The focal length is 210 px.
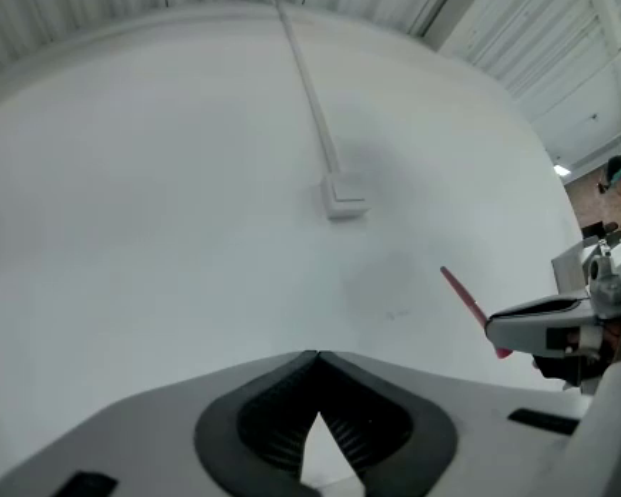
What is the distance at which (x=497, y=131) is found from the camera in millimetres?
792

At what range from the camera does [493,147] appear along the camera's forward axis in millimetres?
721

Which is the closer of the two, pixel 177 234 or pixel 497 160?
pixel 177 234

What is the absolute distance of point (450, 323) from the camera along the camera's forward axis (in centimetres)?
43.6

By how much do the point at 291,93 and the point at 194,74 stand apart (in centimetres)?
28.4

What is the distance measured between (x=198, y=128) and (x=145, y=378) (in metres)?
0.513

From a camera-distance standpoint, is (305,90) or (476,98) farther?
(476,98)

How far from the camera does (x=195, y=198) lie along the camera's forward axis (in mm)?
381

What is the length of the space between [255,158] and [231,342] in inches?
14.32

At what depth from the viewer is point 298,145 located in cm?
46.5

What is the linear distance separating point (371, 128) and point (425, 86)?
0.499 metres

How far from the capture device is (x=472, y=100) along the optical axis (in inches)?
32.05

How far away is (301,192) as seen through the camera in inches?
17.09

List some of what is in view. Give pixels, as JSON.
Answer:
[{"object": "stick", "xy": [465, 298]}]

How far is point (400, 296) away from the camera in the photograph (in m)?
0.424

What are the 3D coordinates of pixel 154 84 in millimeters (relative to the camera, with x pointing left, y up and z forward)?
(428, 450, 428)

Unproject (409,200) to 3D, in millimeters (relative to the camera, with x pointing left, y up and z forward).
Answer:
(-245, 121, 498)

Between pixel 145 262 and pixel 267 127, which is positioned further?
pixel 267 127
